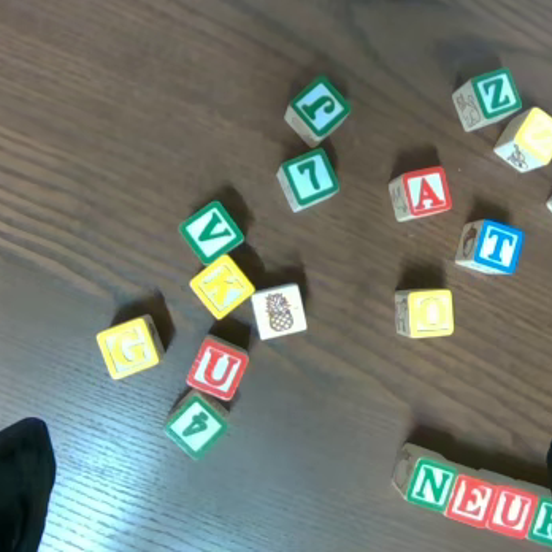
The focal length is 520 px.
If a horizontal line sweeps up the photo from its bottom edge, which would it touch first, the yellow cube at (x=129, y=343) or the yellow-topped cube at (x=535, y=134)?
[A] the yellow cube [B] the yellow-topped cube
A
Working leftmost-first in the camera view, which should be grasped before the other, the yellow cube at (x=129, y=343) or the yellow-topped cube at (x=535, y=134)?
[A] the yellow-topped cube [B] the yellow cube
B
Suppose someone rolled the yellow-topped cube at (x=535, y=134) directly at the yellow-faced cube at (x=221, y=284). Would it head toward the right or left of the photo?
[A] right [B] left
B
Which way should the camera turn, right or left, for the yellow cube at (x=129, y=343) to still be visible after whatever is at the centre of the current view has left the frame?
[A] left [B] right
A
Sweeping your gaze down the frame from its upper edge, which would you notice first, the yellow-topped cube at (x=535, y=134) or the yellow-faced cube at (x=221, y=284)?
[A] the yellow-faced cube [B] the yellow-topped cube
B
